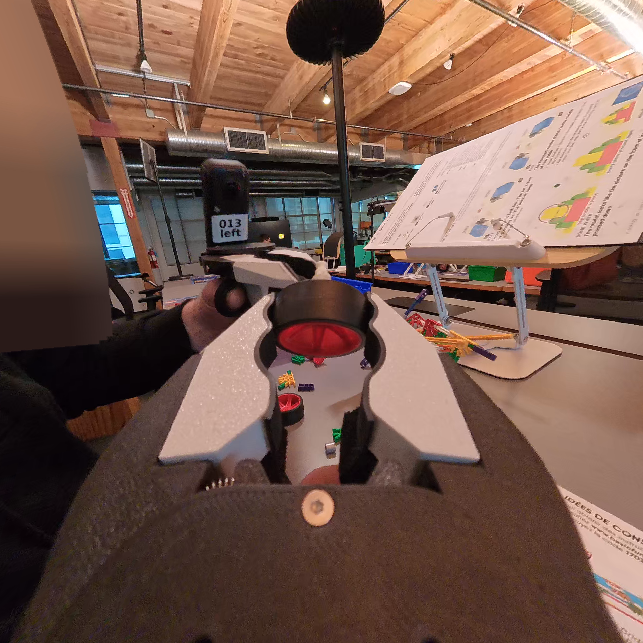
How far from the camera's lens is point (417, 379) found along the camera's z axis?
3.24 inches

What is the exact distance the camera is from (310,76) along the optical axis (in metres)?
3.49

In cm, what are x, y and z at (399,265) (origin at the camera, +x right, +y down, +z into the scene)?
(74.7, -53.7, 259.9)

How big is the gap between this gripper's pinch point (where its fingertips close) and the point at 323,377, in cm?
28.6

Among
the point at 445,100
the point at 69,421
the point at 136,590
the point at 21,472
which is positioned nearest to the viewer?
the point at 136,590

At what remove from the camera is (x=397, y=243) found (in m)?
0.55

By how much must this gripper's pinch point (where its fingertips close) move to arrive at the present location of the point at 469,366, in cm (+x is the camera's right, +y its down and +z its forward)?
(22.0, 8.2, 25.0)

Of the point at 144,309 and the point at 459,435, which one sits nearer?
the point at 459,435

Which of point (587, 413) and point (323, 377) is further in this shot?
point (323, 377)

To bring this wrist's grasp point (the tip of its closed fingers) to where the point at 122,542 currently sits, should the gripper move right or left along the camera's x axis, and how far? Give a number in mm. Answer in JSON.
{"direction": "left", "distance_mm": 36}

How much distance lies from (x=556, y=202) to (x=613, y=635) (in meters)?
0.45

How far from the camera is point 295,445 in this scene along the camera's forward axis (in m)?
0.28

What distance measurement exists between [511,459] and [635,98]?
554 mm

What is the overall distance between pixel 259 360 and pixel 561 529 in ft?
0.27

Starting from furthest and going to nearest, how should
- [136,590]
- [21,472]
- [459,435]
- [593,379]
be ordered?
[593,379], [21,472], [459,435], [136,590]

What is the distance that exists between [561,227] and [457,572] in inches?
16.48

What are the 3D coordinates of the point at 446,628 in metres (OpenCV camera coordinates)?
(0.017, 0.042, 0.037)

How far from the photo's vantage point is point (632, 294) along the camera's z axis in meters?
1.08

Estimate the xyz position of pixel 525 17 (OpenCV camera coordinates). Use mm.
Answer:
(2435, -3616, 3214)

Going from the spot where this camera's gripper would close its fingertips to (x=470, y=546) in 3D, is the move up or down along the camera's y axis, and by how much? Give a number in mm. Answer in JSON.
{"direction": "down", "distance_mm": 52}

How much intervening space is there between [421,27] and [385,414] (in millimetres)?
5067

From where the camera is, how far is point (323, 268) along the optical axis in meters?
0.20

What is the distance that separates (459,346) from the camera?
0.32 m

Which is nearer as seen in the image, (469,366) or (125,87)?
(469,366)

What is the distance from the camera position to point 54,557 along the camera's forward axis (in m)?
0.05

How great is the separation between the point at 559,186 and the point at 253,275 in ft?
1.39

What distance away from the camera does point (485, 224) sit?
16.31 inches
